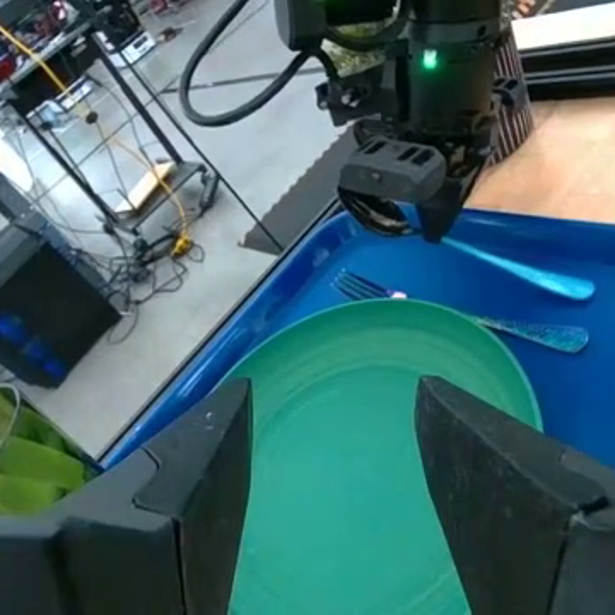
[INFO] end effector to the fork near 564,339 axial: 23.3 centimeters.
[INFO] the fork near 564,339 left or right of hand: Right.
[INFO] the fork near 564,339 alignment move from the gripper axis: 16.6 centimeters right and 8.2 centimeters down.
